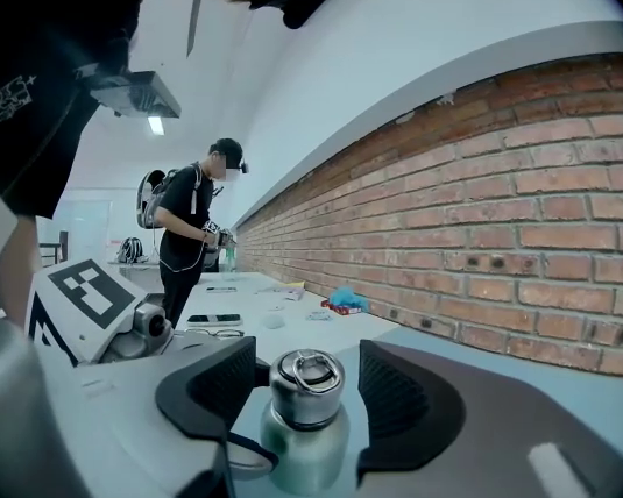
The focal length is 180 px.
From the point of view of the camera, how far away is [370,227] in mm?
607

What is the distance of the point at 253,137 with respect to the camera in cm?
192.2

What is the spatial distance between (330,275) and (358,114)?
2.094 ft

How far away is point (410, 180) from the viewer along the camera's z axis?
18.74 inches

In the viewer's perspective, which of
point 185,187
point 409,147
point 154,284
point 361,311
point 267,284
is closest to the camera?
point 409,147

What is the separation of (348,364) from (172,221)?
96.3cm

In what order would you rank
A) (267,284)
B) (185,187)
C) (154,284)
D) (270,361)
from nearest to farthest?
(270,361)
(185,187)
(267,284)
(154,284)

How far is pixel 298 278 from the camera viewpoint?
1054mm

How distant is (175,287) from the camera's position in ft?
2.609

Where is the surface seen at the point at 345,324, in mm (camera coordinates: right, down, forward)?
(104, 227, 495)

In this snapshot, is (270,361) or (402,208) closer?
(270,361)

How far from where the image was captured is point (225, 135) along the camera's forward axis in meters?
2.806

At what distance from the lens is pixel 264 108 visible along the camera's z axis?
159.3 centimetres

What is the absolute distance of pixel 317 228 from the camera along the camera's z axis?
0.908 meters

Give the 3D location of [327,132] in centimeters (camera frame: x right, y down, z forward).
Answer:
(6.5, -46.2, 62.1)

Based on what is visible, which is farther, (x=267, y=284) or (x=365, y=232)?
(x=267, y=284)

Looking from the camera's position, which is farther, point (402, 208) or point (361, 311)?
point (361, 311)

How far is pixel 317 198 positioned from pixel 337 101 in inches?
18.36

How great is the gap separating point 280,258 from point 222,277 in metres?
0.455

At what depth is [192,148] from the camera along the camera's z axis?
3.047 m

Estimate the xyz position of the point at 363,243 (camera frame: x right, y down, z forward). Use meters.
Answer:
(0.193, -0.020, 0.629)

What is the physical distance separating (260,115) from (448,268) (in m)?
2.306

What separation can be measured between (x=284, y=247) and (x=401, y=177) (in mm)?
924
